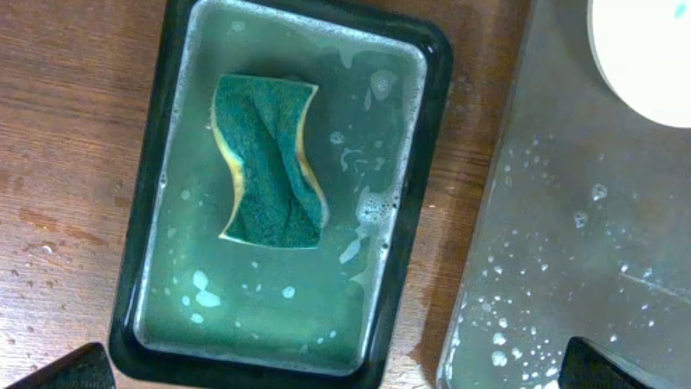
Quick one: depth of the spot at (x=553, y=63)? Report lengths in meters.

Around 0.363 meters.

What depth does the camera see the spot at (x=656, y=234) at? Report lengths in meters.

Around 0.387 meters.

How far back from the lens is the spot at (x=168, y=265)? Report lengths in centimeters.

Around 32.2 centimeters.

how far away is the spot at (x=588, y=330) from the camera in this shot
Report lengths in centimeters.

Around 38.2 centimeters.

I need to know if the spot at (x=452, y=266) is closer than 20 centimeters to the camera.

No.

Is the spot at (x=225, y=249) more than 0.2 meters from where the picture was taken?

Yes.

